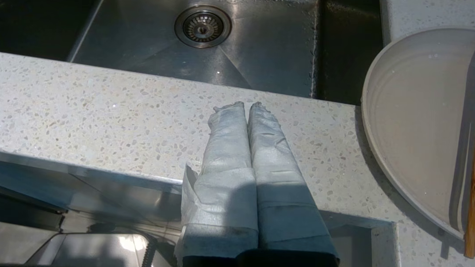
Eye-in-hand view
What's the depth of the drain strainer @ (x=203, y=25) in this frame? Measure in cm.
=> The depth is 60.2cm.
Width of the drain strainer @ (x=203, y=25) please. Measure in cm.
=> Somewhere near 11.7cm.
Q: distance between the pale plate @ (x=419, y=100) and the drain strainer @ (x=203, y=25)? Measure in cm.
=> I'd say 45.0cm.
Tell me how far into the scene the pale plate @ (x=419, y=100) sits, measured from the camera. Measure in cm.
=> That's 25.3cm.
